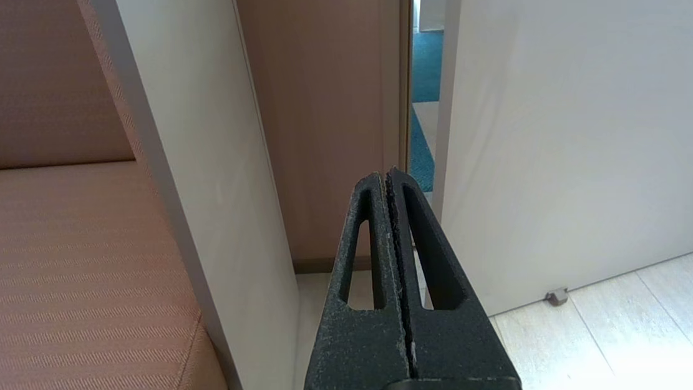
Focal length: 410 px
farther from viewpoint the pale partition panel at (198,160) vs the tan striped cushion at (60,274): The tan striped cushion.
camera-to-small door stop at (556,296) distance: 92.8 cm.
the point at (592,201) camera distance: 78.7 cm.
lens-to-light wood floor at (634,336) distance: 86.0 cm.
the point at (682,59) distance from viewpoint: 63.7 cm.
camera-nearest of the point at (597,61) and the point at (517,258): The point at (597,61).
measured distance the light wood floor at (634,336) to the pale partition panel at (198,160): 95.9 cm.
